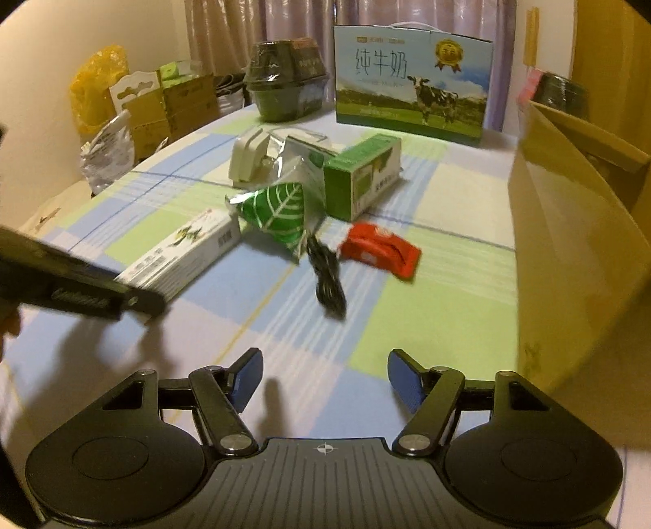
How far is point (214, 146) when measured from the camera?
0.480 meters

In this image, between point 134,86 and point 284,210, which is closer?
point 284,210

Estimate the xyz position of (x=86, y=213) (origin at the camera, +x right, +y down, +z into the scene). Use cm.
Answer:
(-36.8, -10.6, 35.5)

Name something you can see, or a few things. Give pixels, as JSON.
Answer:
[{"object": "black cable", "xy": [328, 277]}]

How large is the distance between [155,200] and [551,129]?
1.476 ft

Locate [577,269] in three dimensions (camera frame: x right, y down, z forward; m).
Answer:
(0.124, -0.006, 0.113)

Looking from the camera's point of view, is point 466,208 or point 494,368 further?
point 466,208

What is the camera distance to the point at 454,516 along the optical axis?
0.035 m

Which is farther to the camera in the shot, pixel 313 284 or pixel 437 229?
pixel 437 229

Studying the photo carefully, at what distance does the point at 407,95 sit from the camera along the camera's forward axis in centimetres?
44.0

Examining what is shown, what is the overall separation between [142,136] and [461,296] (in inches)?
52.56

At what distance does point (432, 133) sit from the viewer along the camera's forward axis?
0.471 meters

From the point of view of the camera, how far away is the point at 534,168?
217 mm

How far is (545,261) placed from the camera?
16.5 cm

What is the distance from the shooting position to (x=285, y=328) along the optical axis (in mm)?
205

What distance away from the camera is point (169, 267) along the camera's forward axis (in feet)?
0.705

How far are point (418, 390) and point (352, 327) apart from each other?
0.361 ft

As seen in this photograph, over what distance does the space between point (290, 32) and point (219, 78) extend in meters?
0.446
